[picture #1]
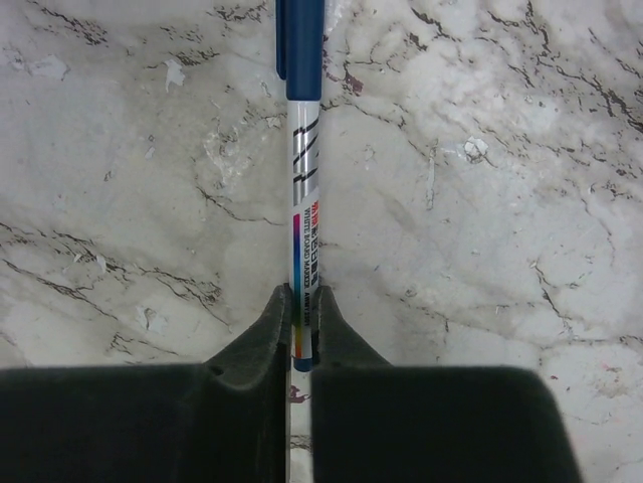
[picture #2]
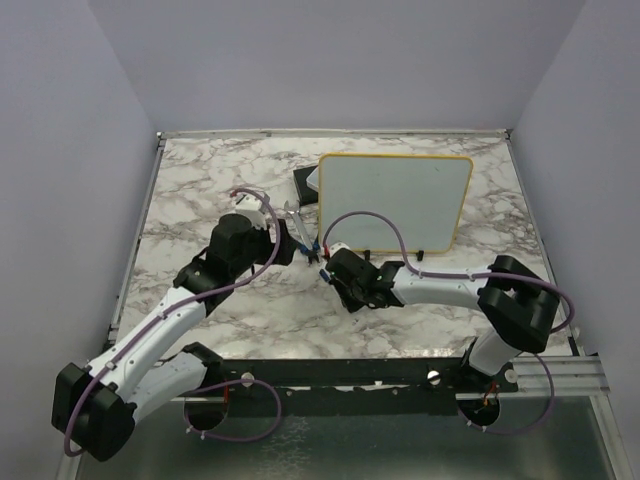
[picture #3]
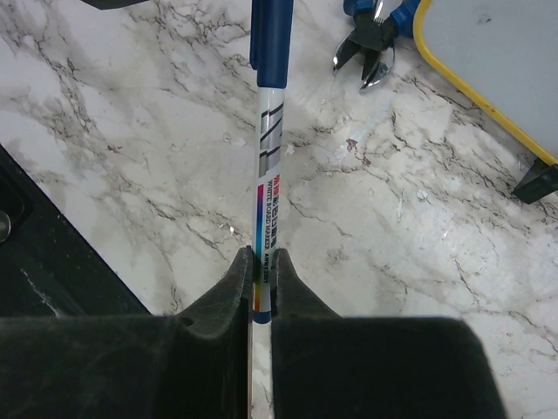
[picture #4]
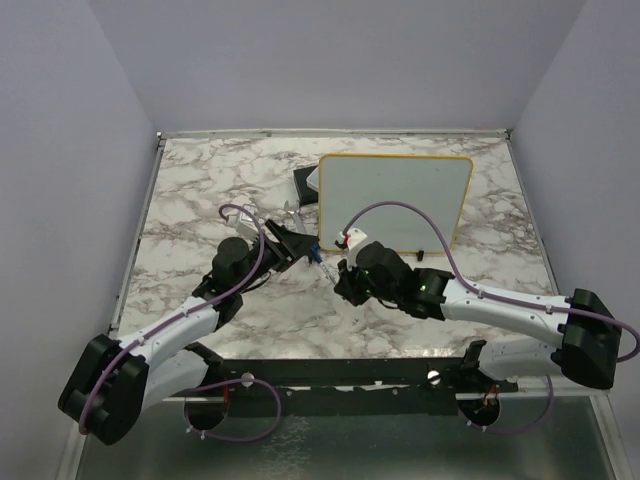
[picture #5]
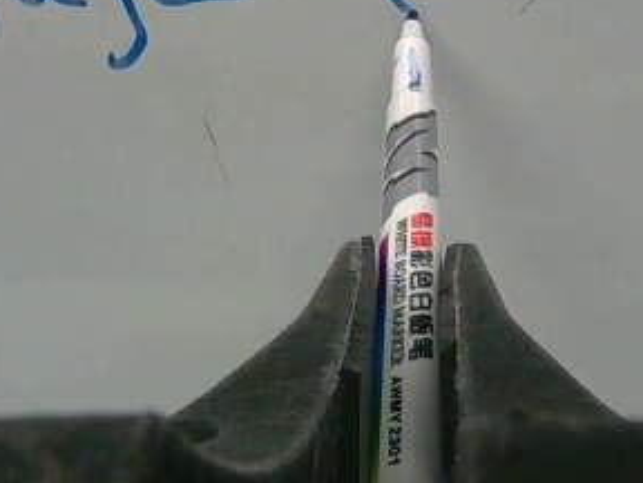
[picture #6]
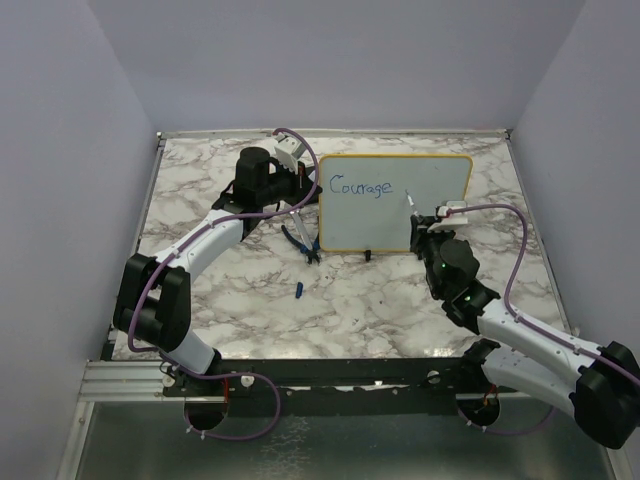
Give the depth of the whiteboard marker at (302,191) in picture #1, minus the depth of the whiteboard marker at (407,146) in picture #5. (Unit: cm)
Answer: -2.7cm
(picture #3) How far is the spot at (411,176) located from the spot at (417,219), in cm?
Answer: 3.1cm
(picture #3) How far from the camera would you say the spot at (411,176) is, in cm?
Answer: 24.2cm
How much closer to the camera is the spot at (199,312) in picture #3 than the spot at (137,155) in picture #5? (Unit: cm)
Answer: 15.2cm
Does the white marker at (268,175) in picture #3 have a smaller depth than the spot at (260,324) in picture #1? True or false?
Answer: false
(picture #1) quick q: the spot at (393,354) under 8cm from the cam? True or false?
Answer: false
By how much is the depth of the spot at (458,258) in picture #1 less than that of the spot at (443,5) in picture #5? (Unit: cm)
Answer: 4.4cm
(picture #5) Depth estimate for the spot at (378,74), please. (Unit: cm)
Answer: 20.3cm
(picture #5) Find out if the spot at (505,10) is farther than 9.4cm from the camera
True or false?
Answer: true
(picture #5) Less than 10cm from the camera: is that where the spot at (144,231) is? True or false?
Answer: false
